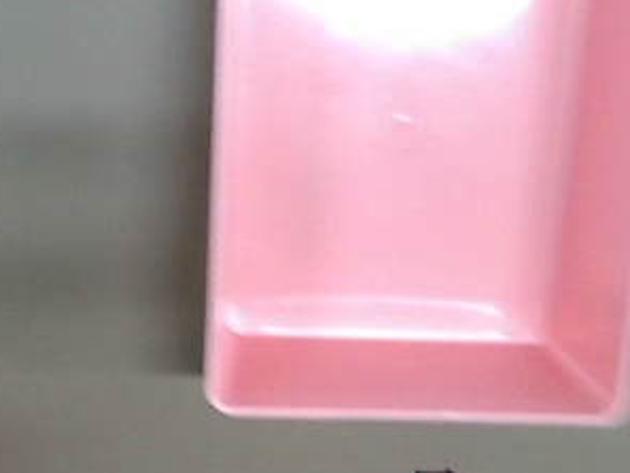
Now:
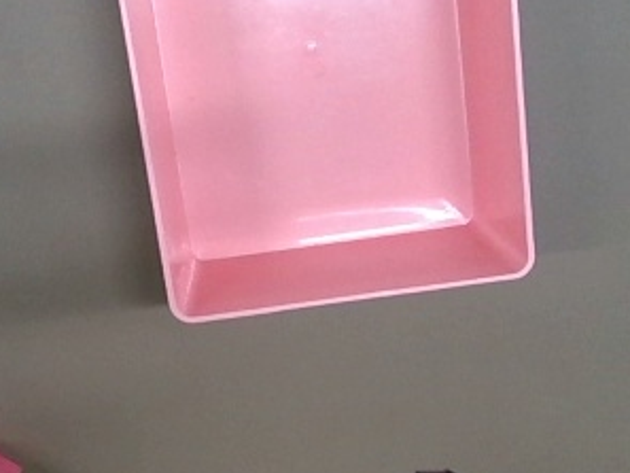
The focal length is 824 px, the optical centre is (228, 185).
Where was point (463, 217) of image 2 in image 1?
[535, 337]
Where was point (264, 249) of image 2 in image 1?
[306, 332]
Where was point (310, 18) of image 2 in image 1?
[408, 87]
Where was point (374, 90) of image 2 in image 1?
[462, 178]
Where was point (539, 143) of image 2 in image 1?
out of view
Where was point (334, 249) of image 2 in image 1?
[386, 346]
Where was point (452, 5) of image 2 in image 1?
[565, 101]
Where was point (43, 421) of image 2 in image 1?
out of view
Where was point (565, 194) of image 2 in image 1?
out of view
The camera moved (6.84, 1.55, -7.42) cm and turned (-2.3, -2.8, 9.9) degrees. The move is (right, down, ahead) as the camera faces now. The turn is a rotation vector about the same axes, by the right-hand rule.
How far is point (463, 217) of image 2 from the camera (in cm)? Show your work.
Same point in image 1: (535, 337)
Lens distortion: small
With the camera's turn undone = (535, 337) rotated by (2.3, 2.8, -9.9) degrees = (599, 247)
Disparity in x = 599 - 463 = 136 px
Pixels from centre = 599 - 228 = 371 px
Depth = (focal length * move right - pixels from centre * move ahead) / disparity = (824 * 6.84 - 371 * (-7.42)) / 136 = (5636.16 - (-2752.82)) / 136 = 8388.98 / 136 = 61.7 cm
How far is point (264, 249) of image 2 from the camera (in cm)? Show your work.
Same point in image 1: (306, 332)
Lens distortion: small
With the camera's turn undone = (306, 332) rotated by (2.3, 2.8, -9.9) degrees = (367, 280)
Disparity in x = 367 - 264 = 103 px
Pixels from centre = 367 - 228 = 139 px
Depth = (focal length * move right - pixels from centre * move ahead) / disparity = (824 * 6.84 - 139 * (-7.42)) / 103 = (5636.16 - (-1031.38)) / 103 = 6667.54 / 103 = 64.7 cm
